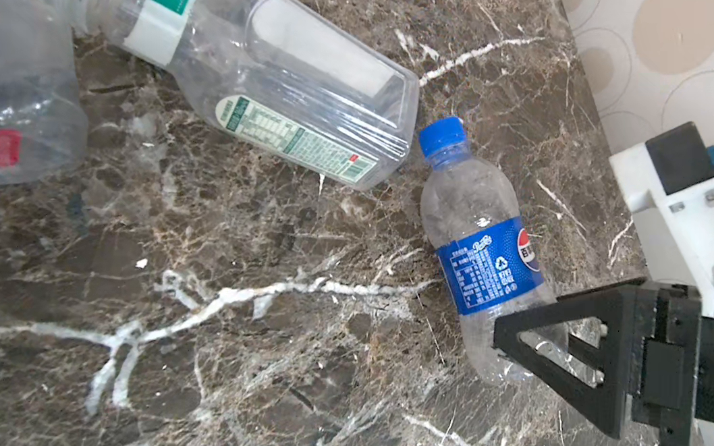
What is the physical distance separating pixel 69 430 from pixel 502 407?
9.72 inches

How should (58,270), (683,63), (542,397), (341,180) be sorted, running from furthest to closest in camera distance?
(683,63) > (542,397) > (341,180) > (58,270)

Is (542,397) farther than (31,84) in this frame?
Yes

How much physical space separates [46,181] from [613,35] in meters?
0.606

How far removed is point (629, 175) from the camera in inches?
8.54

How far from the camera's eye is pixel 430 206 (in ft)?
0.927

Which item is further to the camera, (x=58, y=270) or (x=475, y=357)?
(x=475, y=357)

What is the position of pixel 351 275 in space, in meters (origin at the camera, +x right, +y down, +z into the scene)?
(0.000, 0.029, 0.272)

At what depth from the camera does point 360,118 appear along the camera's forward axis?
0.224 metres

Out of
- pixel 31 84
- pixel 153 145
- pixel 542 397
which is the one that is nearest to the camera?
pixel 31 84

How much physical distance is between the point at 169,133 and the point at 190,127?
0.43 inches

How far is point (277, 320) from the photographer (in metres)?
0.244

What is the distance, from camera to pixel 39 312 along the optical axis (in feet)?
0.646

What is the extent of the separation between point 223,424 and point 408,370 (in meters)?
0.108

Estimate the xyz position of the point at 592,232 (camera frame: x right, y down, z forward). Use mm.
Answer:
(246, 10, 435)

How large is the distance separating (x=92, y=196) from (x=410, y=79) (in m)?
0.155

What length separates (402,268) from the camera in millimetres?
294

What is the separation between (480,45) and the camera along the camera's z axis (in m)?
0.399

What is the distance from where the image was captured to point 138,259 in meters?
0.218

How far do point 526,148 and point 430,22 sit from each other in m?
0.138

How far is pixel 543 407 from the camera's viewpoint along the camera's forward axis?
33.6 cm

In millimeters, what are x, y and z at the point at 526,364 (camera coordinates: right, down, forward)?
(94, 73, 235)

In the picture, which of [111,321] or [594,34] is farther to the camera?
[594,34]
